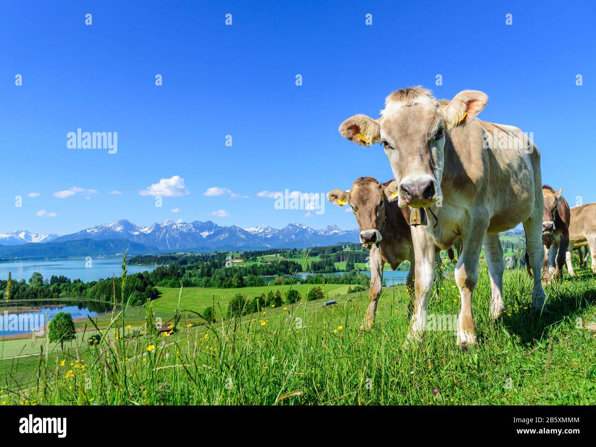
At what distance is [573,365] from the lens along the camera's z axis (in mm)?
3217

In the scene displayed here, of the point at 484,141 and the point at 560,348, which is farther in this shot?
the point at 484,141

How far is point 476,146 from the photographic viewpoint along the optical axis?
15.3ft

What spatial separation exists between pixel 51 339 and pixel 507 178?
6.19m

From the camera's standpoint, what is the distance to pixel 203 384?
2665mm

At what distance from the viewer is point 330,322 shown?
4.93 metres

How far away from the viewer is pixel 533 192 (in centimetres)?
589

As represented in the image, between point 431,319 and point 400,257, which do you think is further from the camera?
point 400,257

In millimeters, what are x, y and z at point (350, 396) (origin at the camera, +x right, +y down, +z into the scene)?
(428, 1405, 2855)

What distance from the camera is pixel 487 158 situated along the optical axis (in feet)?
16.0

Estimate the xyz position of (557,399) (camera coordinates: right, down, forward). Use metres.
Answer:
(2.04, 1.38, 2.75)

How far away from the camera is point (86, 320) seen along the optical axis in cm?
311

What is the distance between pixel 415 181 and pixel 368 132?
3.68 ft

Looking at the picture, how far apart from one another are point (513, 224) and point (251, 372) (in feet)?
15.9

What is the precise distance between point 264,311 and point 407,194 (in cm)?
182

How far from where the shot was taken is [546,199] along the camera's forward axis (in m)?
11.7

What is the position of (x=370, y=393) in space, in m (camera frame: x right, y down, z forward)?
(0.59, 1.40, 2.89)

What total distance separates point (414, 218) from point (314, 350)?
1993 mm

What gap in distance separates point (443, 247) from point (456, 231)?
35cm

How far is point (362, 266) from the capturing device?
8103 mm
